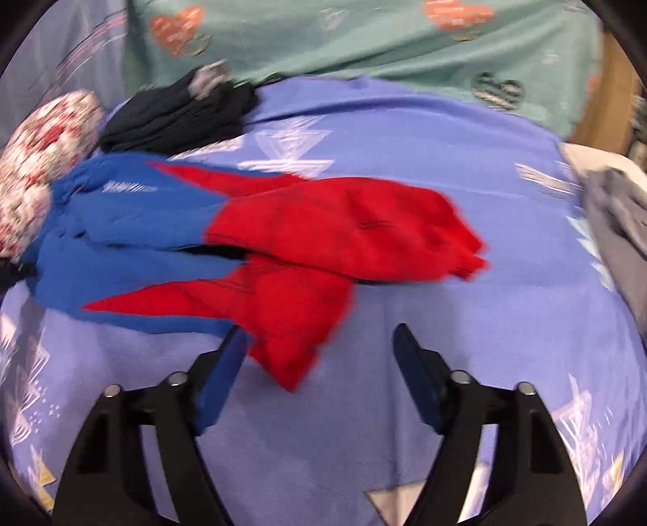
how far away is the point at (432, 131) from the camera in this shot
Answer in m. Reply in plain English.

0.314 m from the camera.

So which is further, the point at (223, 264) or the point at (189, 150)? Reply in plain English.

It's the point at (189, 150).

Which one is closer up, the point at (433, 370) or the point at (175, 203)? Reply in plain English.

The point at (433, 370) is nearer.

How far is the point at (504, 194) from me, looking through this camera? Answer in m. Reply in plain English.

Around 0.260 m.

